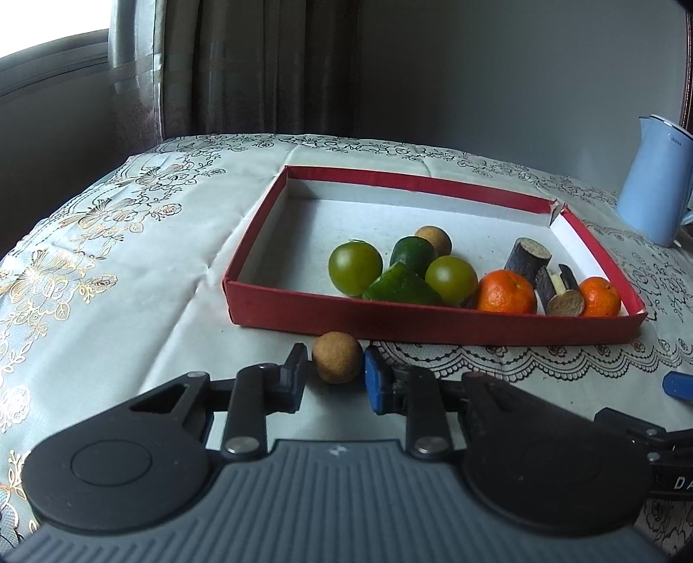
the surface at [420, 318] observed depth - 16 centimetres.
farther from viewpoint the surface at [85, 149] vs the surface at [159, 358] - The surface at [85, 149].
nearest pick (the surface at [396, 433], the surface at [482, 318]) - The surface at [396, 433].
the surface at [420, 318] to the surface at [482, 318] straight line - 3 centimetres.
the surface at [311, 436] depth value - 13 centimetres.
